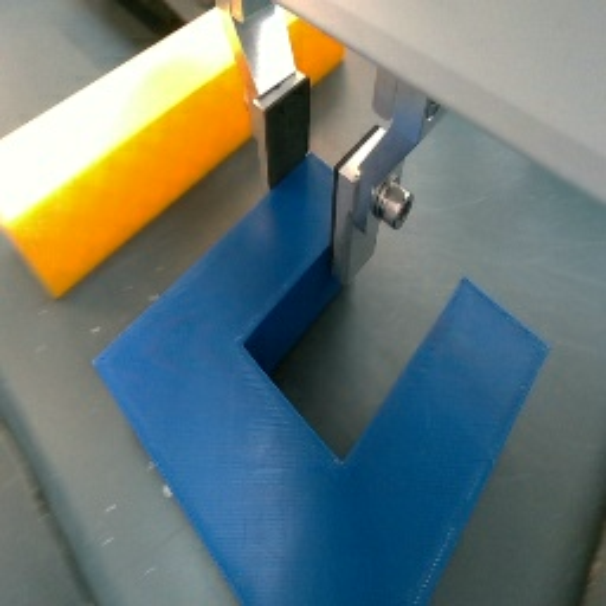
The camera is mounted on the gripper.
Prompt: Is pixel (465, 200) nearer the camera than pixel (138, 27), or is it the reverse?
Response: pixel (465, 200)

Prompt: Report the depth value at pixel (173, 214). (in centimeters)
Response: 18.4cm

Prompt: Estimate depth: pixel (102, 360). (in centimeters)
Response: 12.1cm

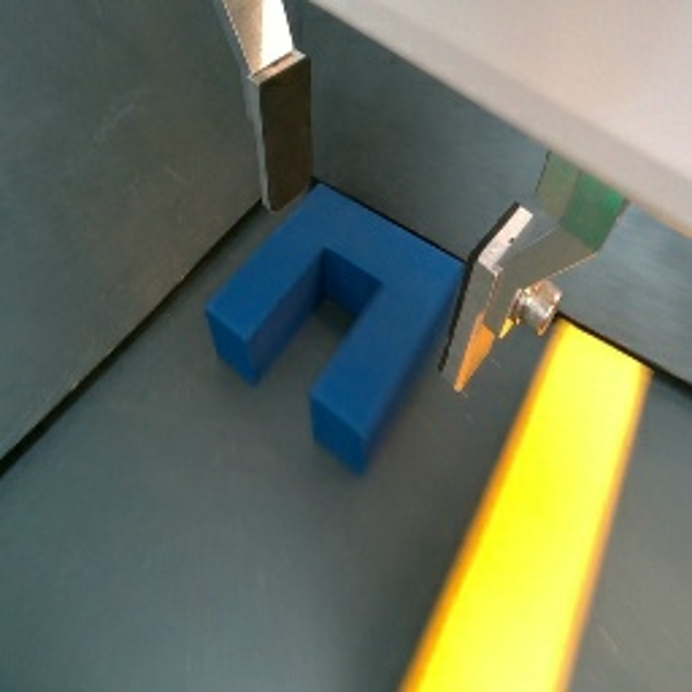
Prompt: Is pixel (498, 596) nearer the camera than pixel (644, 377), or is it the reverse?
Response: pixel (498, 596)

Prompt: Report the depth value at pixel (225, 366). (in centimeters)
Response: 23.7cm

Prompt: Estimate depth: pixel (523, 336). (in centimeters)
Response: 24.6cm

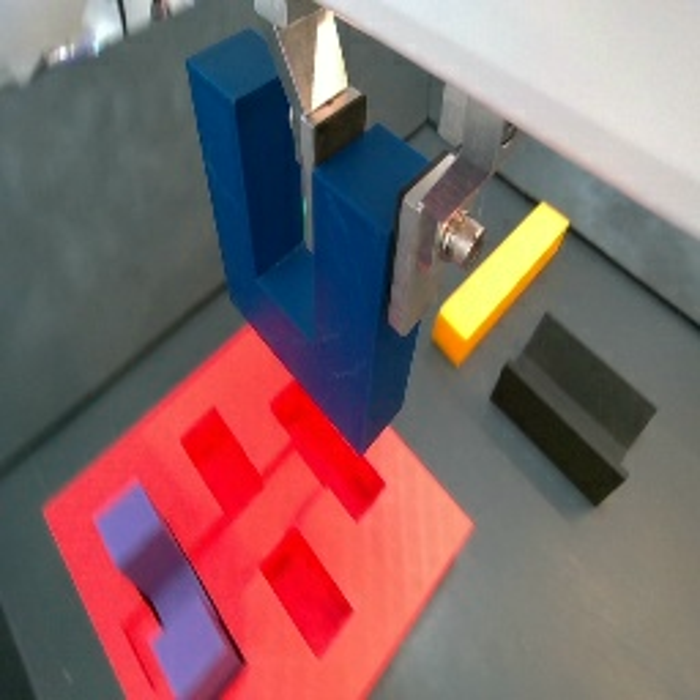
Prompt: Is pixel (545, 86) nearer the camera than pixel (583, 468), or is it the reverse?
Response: pixel (545, 86)

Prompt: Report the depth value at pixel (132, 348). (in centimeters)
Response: 43.5cm

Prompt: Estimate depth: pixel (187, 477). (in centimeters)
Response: 33.3cm

